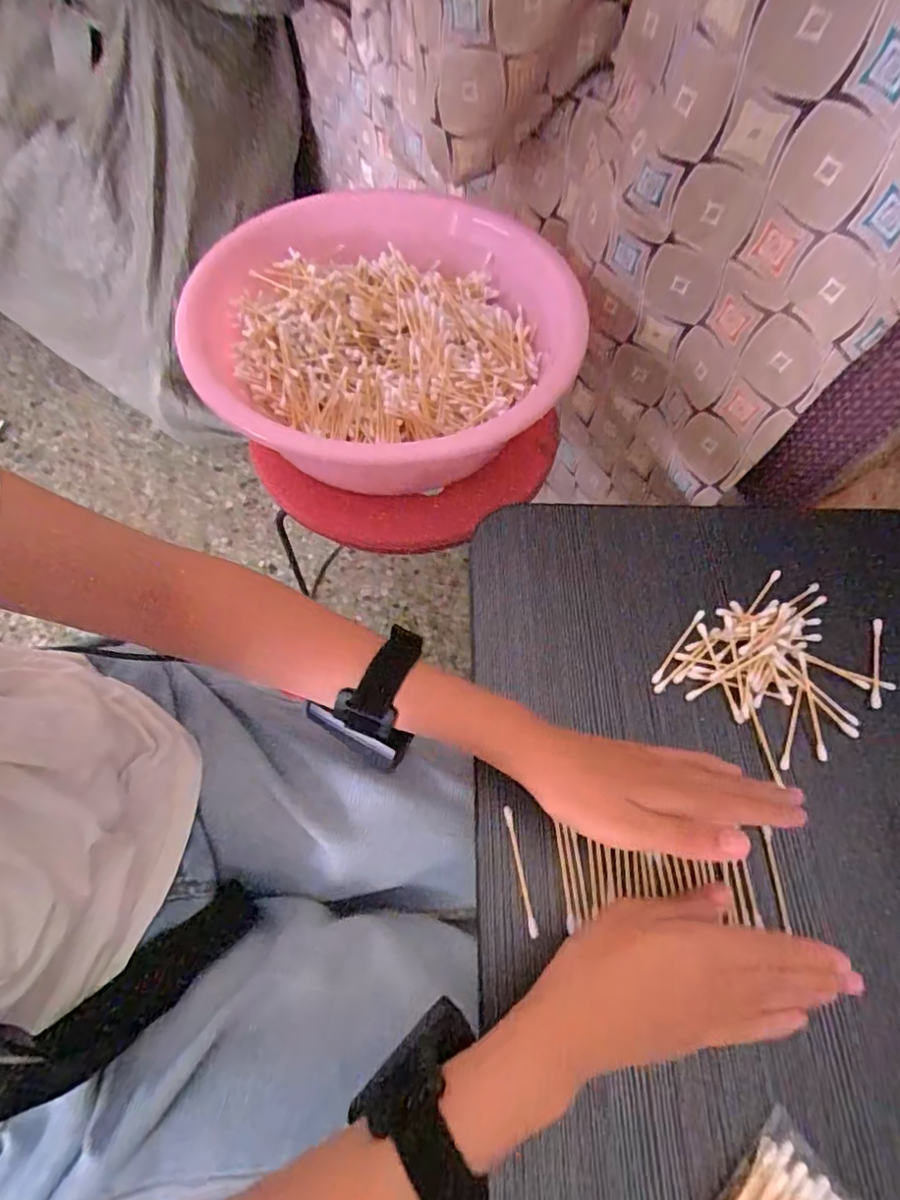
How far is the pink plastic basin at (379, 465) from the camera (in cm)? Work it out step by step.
Endpoints: (173, 337), (589, 337)
Physical size ≈ 38.7 cm
Apparent size = 589 − 173 = 416 px
Focal length ≈ 570 px
Depth = focal length × physical size ÷ apparent size = 570 × 38.7 ÷ 416 = 53.0 cm
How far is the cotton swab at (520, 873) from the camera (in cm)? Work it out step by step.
Endpoints: (505, 806), (535, 940)
Physical size ≈ 8.0 cm
Apparent size = √((535 − 505)² + (940 − 806)²) = 137 px
Depth = focal length × physical size ÷ apparent size = 570 × 8.0 ÷ 137 = 33.3 cm
